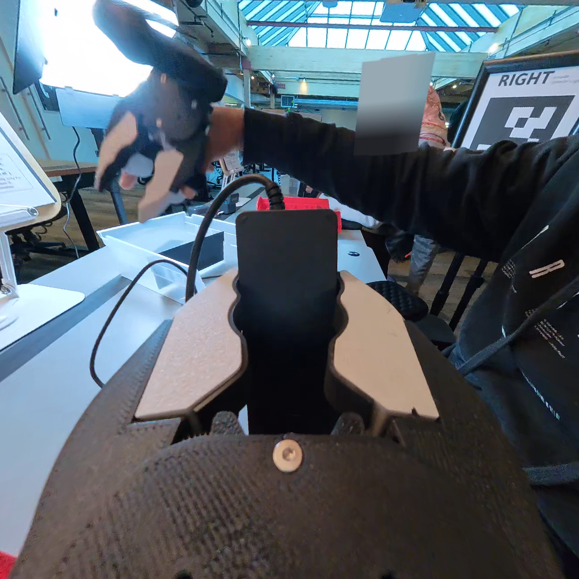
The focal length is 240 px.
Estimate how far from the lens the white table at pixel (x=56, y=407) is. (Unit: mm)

approximately 281 millimeters

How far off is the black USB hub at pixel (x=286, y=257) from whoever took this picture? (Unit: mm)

approximately 110 millimeters

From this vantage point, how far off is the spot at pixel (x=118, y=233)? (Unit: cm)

approximately 51.6 centimeters

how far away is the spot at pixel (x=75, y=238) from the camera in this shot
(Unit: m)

approximately 2.450 meters

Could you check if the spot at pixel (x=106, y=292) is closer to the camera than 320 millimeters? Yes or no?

no

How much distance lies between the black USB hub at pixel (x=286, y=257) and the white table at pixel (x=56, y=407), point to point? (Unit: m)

approximately 0.353 meters

